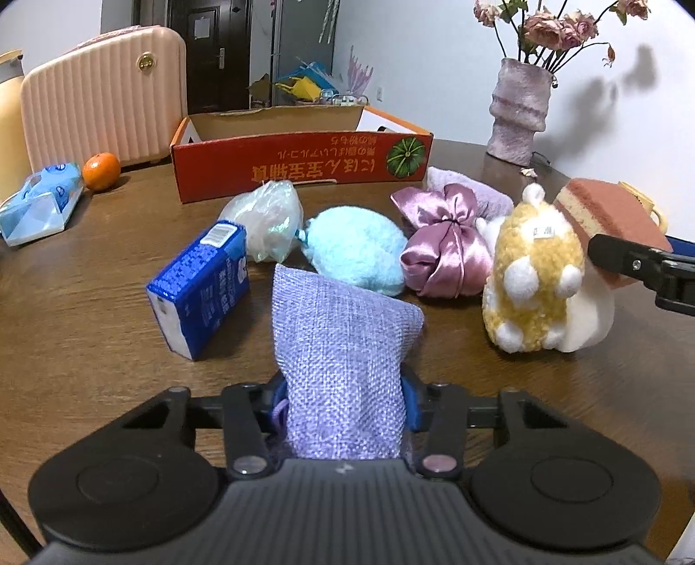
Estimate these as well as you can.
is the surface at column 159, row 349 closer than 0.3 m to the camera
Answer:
Yes
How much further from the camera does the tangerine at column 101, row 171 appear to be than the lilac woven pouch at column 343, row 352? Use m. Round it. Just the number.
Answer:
0.21
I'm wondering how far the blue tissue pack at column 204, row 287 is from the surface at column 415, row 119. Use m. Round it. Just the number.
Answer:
1.52
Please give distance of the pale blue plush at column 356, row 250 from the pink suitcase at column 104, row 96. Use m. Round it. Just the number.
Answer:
0.46
